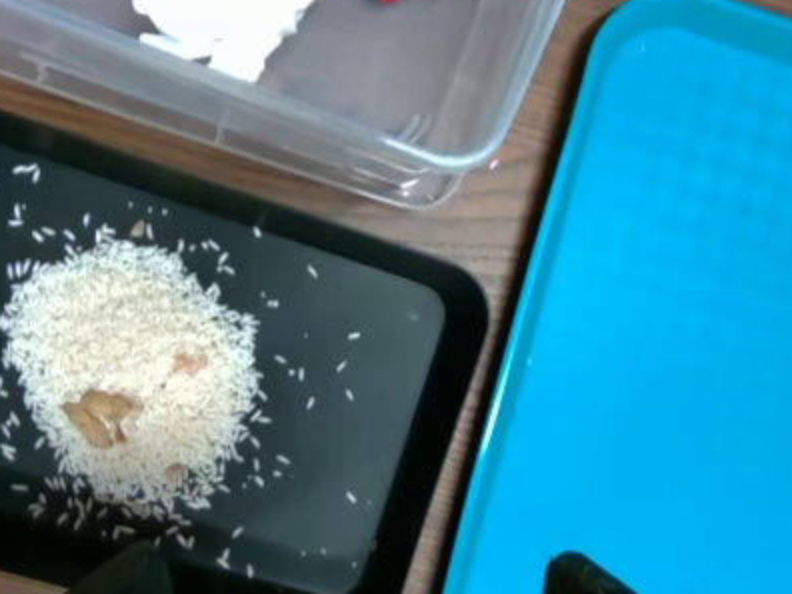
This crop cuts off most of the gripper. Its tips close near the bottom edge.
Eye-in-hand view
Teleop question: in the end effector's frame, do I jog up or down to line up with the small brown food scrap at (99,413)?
down
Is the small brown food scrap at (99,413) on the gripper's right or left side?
left
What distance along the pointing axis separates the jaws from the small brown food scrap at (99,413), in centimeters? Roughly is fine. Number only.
19
